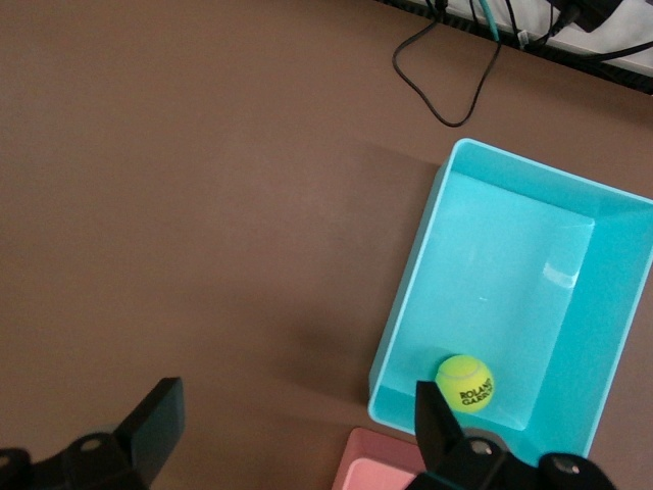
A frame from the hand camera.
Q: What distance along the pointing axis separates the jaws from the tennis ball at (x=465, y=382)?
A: 11.3 inches.
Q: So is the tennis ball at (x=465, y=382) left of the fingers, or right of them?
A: Right.
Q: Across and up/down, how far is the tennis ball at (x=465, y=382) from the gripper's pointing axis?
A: 6.9 inches right and 5.3 inches down.
